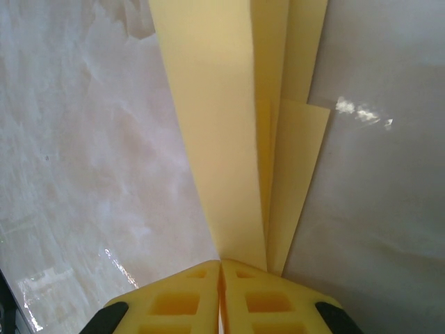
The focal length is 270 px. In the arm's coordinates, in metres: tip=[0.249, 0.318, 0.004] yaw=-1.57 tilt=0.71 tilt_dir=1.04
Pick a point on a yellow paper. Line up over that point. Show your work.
Yellow paper: pixel (222, 139)
Spot straight below the gripper: (225, 273)
Error right in the image ~ 0.003 m
Error up in the image ~ 0.045 m
Image right, in the arm's axes = (cos(yaw), sin(yaw)) = (cos(-1.57), sin(-1.57)) = (0.001, -1.000)
Image up, in the arm's axes = (-sin(yaw), cos(yaw)) = (1.000, 0.001)
Move = error right * image right + error up * image up = 0.003 * (0.001, -1.000) + 0.045 * (1.000, 0.001) = (0.045, -0.003) m
Goal = tip + move = (0.249, 0.318) + (0.045, -0.003) = (0.294, 0.315) m
Distance to move = sqrt(0.045**2 + (-0.003)**2) = 0.045 m
Lined up to begin with (within 0.02 m)? 0.045 >= 0.02, so no
